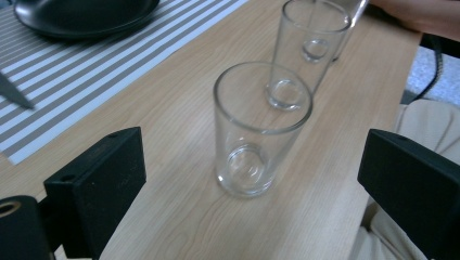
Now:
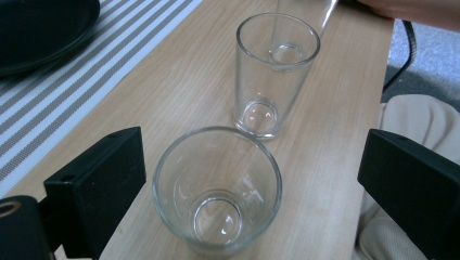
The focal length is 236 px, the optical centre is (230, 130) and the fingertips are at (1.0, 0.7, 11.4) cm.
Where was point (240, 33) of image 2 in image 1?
[285, 7]
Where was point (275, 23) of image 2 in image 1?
[314, 7]
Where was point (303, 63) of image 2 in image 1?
[336, 32]
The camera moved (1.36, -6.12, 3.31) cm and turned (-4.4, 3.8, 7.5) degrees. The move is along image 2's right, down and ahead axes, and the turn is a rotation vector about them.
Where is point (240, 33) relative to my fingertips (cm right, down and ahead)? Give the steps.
Match in image 1: (285, 7)
Lens distortion: small
With the camera's turn undone = (285, 7) rotated by (4.4, -3.8, -7.5) degrees = (253, -21)
Parallax in y = -21 - 33 = -54 px
Pixels from centre = -21 - 130 = -151 px
Depth = (focal length · move down - pixels from centre · move ahead) / parallax = (236 · (-6.12) - (-151) · 3.31) / (-54) = (-1444.32 - (-499.81)) / (-54) = -944.51 / (-54) = 17.5 cm
Right of the camera = (x - centre x) · depth / focal length = (240 - 230) · 17.5 / 236 = 0.7 cm
Down from the camera = (y - centre y) · depth / focal length = (33 - 130) · 17.5 / 236 = -7.2 cm
Offset = (right, down, depth) - fingertips = (0.7, -7.2, 17.5) - (1.0, 0.7, 11.4) = (-0.3, -7.9, 6.1) cm
Is that point where the fingertips would close? no
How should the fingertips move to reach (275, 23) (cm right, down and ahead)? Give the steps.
Match in image 1: (314, 7)
Lens distortion: small
With the camera's turn undone = (314, 7) rotated by (4.4, -3.8, -7.5) degrees = (282, -24)
Parallax in y = -24 - 23 = -47 px
Pixels from centre = -24 - 130 = -154 px
Depth = (focal length · move down - pixels from centre · move ahead) / parallax = (236 · (-6.12) - (-154) · 3.31) / (-47) = (-1444.32 - (-509.74)) / (-47) = -934.58 / (-47) = 19.9 cm
Right of the camera = (x - centre x) · depth / focal length = (275 - 230) · 19.9 / 236 = 3.8 cm
Down from the camera = (y - centre y) · depth / focal length = (23 - 130) · 19.9 / 236 = -9.0 cm
Offset = (right, down, depth) - fingertips = (3.8, -9.0, 19.9) - (1.0, 0.7, 11.4) = (2.8, -9.7, 8.5) cm
Is that point where the fingertips would close? no
